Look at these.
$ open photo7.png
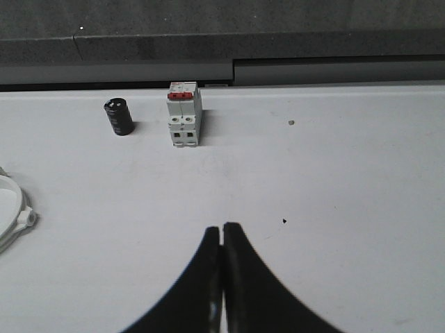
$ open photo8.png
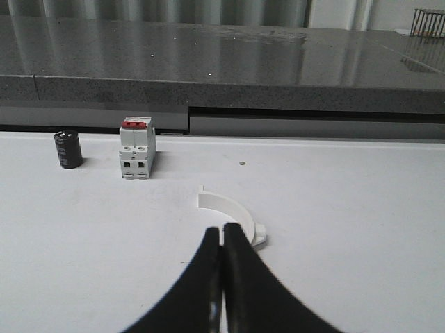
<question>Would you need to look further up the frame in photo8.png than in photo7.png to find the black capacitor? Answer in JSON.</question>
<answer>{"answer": "no"}</answer>
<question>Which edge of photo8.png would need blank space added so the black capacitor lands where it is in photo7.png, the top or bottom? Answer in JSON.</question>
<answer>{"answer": "bottom"}</answer>
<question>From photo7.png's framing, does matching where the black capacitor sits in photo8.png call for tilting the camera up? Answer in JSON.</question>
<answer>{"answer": "yes"}</answer>
